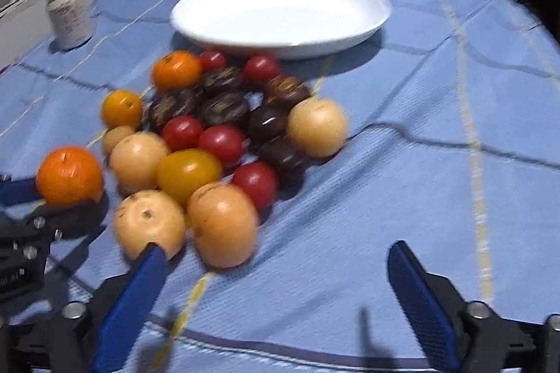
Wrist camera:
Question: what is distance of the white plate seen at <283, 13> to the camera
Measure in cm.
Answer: 38 cm.

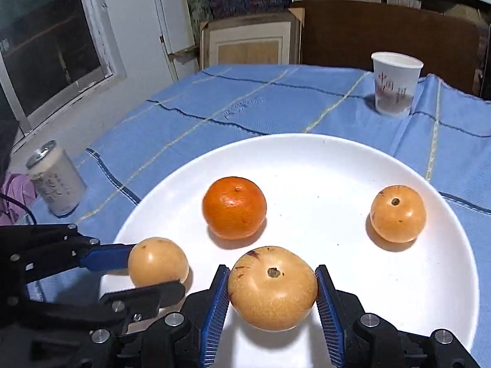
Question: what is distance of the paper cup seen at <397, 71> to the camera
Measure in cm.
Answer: 26 cm.

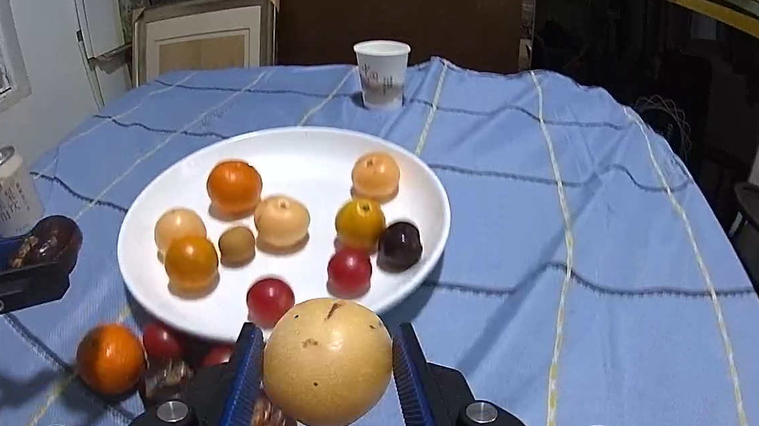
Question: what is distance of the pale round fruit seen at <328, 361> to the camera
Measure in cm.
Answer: 11 cm.

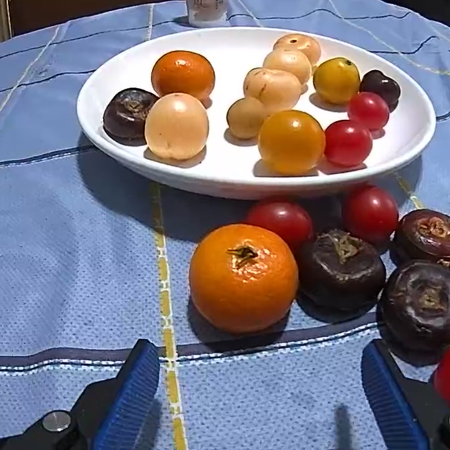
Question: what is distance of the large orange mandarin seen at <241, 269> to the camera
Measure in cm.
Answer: 14 cm.

